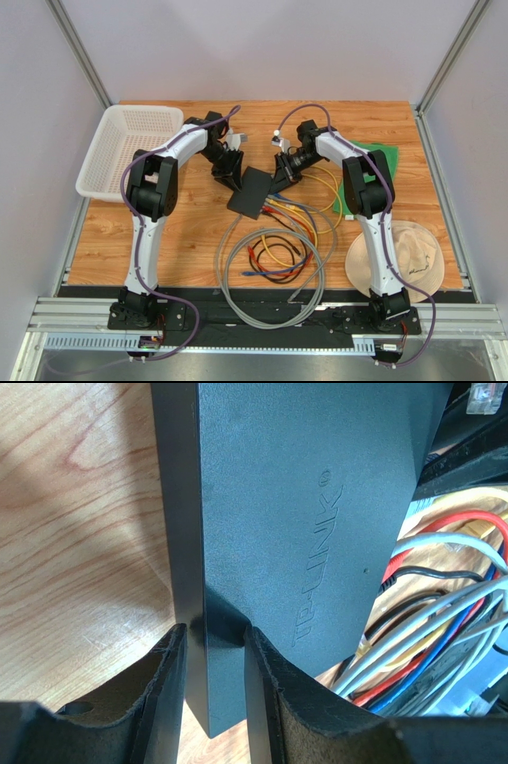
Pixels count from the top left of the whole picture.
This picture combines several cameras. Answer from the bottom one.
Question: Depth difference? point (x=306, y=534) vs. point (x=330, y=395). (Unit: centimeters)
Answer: Point (x=306, y=534) sits 2.8 centimeters further back.

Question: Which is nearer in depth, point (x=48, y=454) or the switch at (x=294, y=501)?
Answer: Point (x=48, y=454) sits closer.

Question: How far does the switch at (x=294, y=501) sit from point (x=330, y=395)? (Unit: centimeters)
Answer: I get 3.1 centimeters.

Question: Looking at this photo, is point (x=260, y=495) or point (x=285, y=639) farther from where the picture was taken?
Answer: Looks like point (x=285, y=639).

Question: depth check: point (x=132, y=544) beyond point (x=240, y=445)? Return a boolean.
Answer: True

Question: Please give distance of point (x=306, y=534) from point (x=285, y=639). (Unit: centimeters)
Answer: Straight line: 5.4 centimeters.

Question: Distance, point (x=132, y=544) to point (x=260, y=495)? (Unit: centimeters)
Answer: That's roughly 4.5 centimeters.

